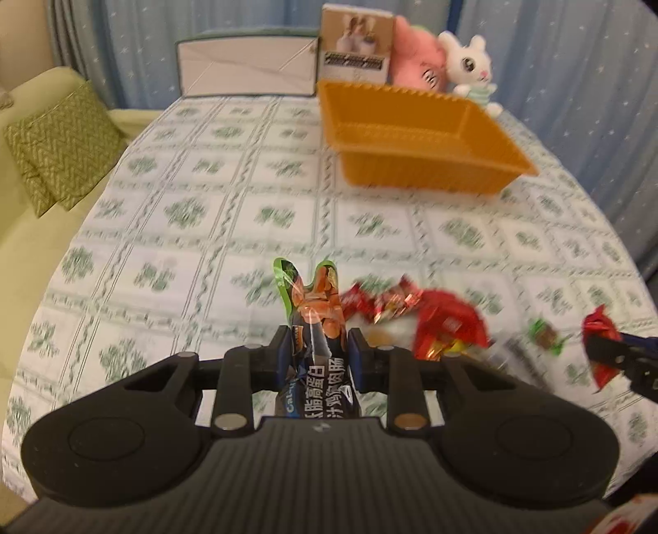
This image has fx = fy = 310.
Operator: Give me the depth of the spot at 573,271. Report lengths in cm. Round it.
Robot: 29
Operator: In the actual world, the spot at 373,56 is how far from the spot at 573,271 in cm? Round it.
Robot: 49
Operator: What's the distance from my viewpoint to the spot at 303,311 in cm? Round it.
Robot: 15
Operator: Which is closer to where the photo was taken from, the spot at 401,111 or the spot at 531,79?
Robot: spot at 401,111
